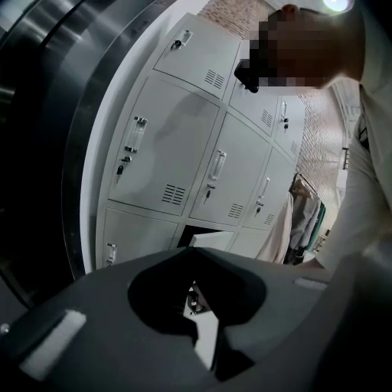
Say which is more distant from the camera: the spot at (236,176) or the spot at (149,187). the spot at (236,176)
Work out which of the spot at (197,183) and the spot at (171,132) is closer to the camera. the spot at (171,132)
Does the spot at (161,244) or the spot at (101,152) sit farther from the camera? the spot at (161,244)
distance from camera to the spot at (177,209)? 15.9 in
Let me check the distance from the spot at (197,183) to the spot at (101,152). 13.1 in
